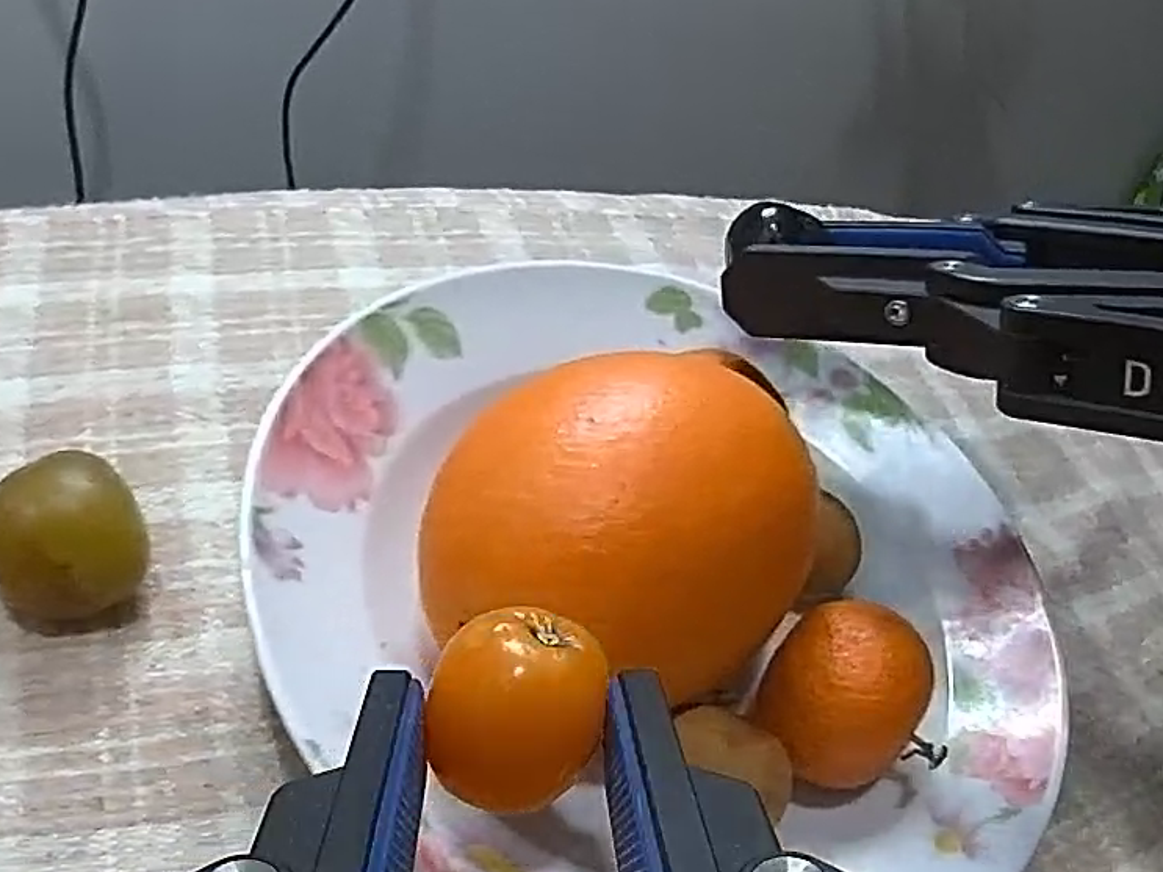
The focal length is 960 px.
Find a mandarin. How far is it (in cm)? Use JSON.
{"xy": [842, 695], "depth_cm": 16.4}
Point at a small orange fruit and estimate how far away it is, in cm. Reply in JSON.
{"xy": [515, 708], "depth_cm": 11.2}
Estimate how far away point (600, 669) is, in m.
0.119
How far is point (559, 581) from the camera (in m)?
0.144
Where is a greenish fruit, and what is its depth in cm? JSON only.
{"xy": [63, 534], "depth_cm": 16.1}
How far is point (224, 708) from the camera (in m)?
0.173
